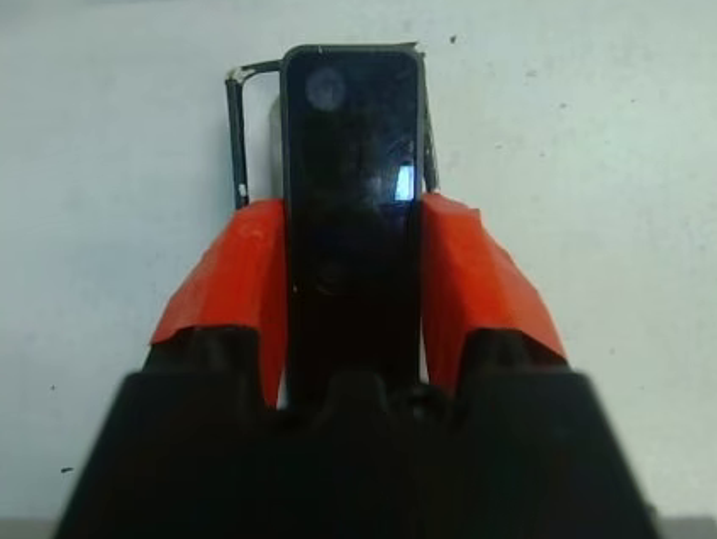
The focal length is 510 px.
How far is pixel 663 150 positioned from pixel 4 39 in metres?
0.20

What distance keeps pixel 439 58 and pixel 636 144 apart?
0.06 meters

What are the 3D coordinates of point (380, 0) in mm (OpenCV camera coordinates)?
(6, -77, 142)

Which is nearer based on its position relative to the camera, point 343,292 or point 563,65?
point 343,292

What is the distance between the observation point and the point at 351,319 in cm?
11.6

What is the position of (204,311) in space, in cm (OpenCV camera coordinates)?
(-2.4, 0.6, 7.7)

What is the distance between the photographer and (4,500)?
0.14m

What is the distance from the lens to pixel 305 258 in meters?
0.11

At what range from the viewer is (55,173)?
0.15 m

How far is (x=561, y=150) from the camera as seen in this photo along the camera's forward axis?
0.13m

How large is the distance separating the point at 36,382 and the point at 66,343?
1.4 centimetres

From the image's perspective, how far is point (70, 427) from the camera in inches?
5.59

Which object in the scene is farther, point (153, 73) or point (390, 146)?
point (153, 73)

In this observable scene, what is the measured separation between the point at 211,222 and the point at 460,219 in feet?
0.24

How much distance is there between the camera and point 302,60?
10.7cm

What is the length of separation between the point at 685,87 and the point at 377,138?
87 mm

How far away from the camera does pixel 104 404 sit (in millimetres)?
142

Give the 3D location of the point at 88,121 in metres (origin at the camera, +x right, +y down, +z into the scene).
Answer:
(-0.080, -0.044, 0.148)

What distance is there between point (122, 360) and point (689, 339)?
5.88 inches

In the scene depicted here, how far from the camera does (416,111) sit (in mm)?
110

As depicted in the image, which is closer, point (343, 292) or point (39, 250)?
point (343, 292)
